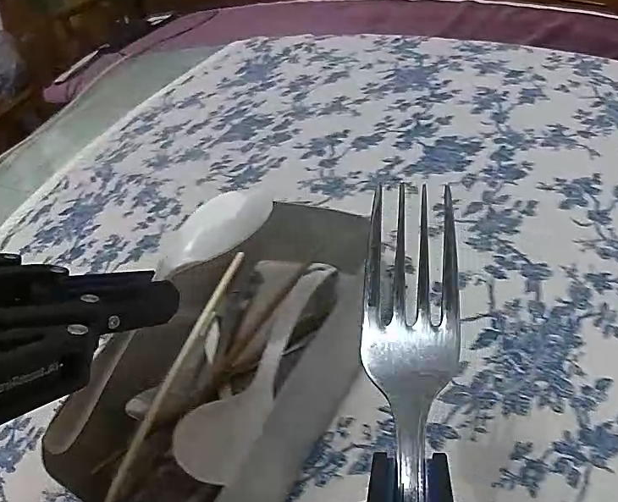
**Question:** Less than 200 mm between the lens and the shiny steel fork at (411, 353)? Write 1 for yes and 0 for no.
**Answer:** 1

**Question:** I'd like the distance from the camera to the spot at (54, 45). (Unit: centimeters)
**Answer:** Depth: 160.3 cm.

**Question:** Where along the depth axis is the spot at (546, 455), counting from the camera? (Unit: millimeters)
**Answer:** Maybe 217 mm.

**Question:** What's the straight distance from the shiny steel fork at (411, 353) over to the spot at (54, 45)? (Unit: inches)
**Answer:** The distance is about 75.4 in.

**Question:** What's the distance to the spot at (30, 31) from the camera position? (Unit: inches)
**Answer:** I'd say 62.1 in.

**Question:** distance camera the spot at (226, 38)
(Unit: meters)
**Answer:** The depth is 1.288 m.

